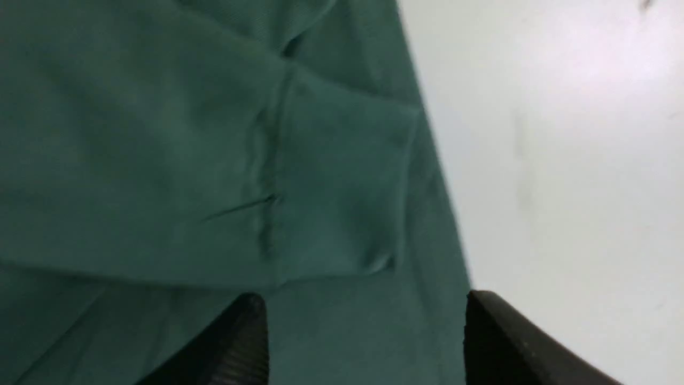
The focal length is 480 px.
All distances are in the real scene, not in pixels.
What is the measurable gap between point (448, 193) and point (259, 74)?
0.102 metres

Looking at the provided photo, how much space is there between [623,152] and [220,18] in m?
0.194

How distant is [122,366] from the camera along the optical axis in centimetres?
23.5

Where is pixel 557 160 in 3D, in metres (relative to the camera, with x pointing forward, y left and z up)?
(0.231, -0.097, 0.019)

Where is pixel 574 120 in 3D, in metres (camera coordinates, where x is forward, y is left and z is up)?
(0.228, -0.104, 0.038)

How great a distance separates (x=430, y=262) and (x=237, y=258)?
0.093 m

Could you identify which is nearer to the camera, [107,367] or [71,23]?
[71,23]

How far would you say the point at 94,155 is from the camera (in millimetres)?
209

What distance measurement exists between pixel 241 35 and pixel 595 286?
20.7 cm

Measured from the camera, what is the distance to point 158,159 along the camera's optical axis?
21.1cm

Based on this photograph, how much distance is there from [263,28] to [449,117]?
0.091m

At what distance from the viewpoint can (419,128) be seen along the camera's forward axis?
0.222 metres

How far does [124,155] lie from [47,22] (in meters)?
0.059

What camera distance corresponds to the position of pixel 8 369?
0.743 ft

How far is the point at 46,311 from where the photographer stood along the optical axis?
223mm

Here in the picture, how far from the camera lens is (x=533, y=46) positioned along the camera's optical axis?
0.219 metres

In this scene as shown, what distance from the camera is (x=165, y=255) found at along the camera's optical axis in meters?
0.223

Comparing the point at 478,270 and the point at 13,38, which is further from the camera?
the point at 478,270

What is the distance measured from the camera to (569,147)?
230mm

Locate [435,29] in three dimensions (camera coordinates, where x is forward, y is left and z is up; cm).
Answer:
(21.4, -3.6, 7.6)
